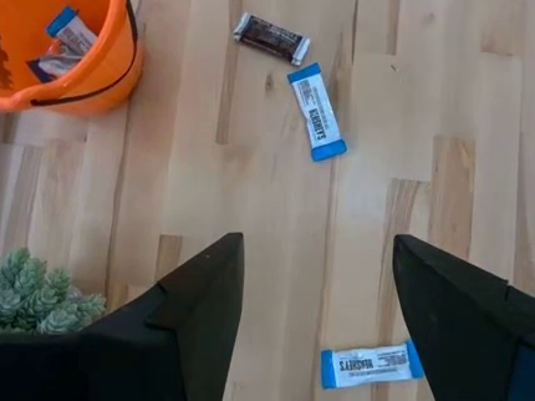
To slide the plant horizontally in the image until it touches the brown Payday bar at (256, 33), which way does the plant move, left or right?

Right

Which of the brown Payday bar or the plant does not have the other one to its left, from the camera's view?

The plant

